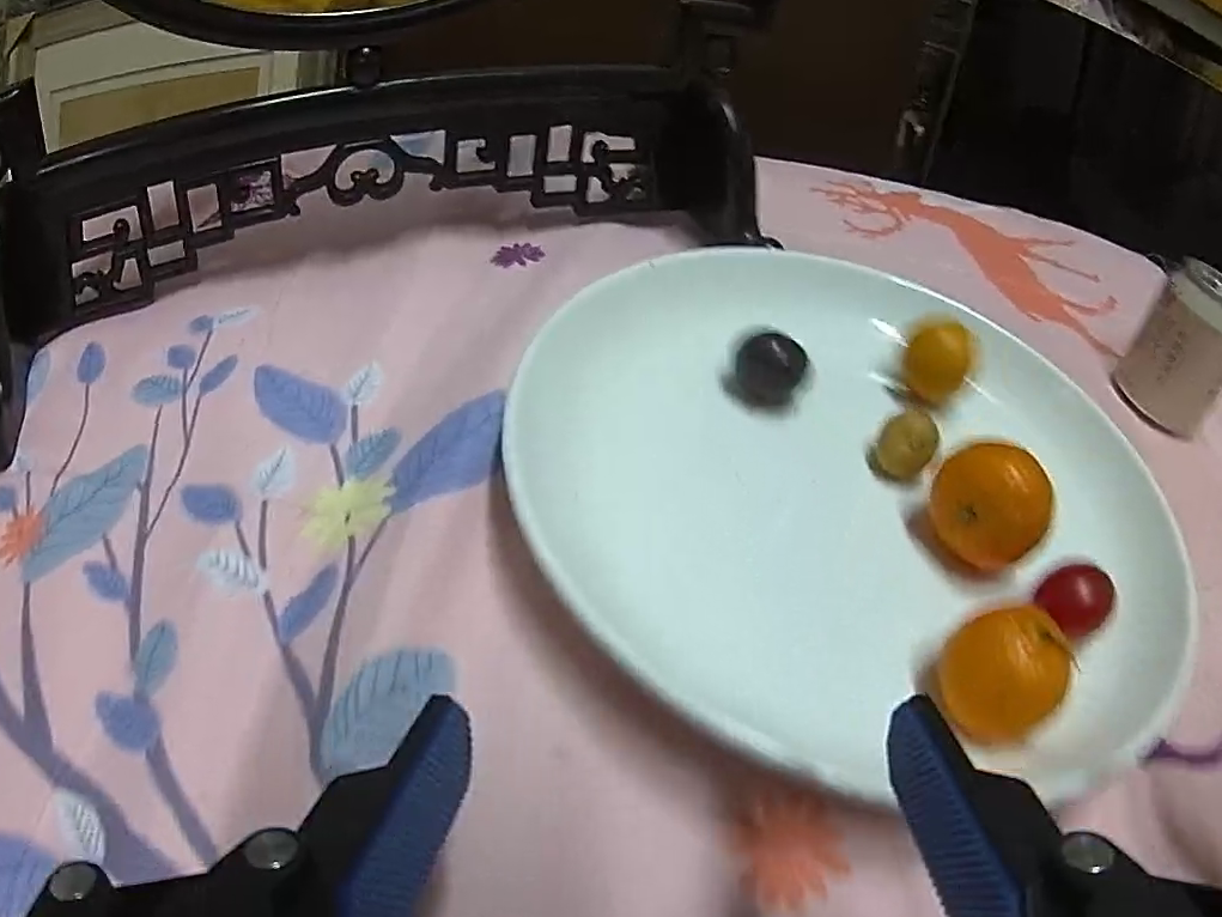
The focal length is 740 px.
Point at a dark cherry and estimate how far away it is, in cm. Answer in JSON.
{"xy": [771, 369], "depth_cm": 27.1}
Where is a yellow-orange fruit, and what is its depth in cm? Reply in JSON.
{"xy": [938, 358], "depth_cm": 29.1}
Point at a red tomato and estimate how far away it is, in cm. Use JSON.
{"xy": [1076, 596], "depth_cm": 21.5}
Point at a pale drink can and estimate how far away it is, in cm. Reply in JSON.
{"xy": [1185, 346], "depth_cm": 32.5}
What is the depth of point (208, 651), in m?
0.179
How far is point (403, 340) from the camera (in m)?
0.285
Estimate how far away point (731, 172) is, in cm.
34.4
